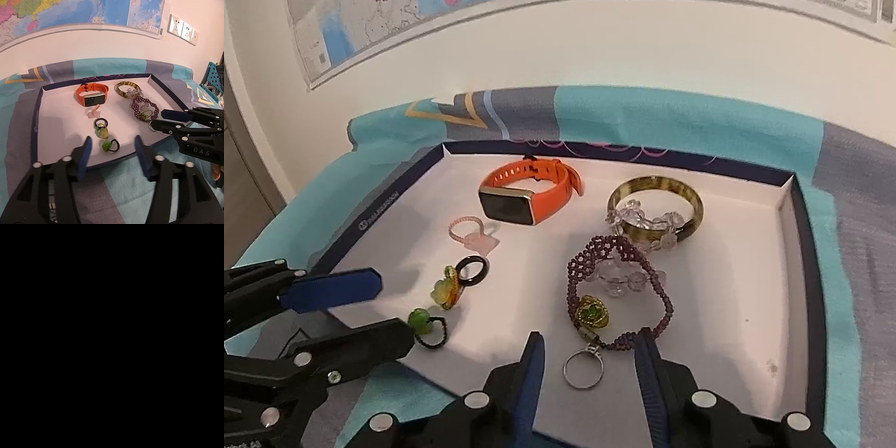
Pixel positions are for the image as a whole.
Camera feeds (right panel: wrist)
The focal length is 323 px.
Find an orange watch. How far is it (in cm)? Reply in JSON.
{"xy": [529, 196], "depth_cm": 19.5}
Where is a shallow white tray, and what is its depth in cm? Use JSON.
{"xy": [791, 224], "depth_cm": 17.2}
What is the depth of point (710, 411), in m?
0.069
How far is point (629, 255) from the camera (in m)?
0.165
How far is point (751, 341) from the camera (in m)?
0.139
